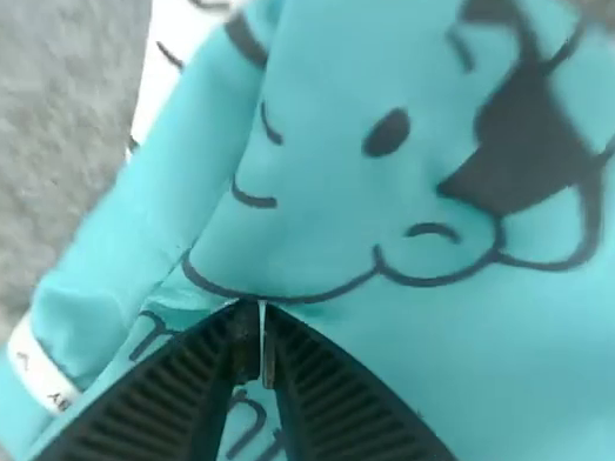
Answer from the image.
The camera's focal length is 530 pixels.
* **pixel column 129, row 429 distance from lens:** 88 mm
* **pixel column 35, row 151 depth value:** 145 mm
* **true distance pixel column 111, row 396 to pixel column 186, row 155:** 56 mm
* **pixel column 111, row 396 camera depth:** 94 mm
